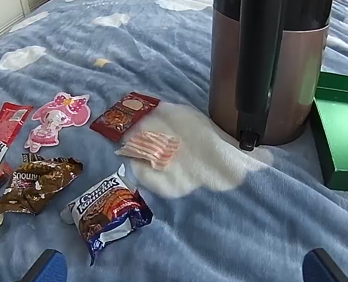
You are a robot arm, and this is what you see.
* **depth reading for the cookie pack at pixel x=106, y=217:** 24 cm
* **the kettle at pixel x=270, y=46 range from camera:** 20 cm
* **camera range to point x=20, y=207:** 28 cm
* **distance from camera to point x=102, y=195:** 26 cm
* **which farther point x=300, y=146 vs point x=74, y=117:** point x=74, y=117
* **point x=277, y=171 z-depth:** 29 cm
* **point x=55, y=148 camera depth:** 35 cm
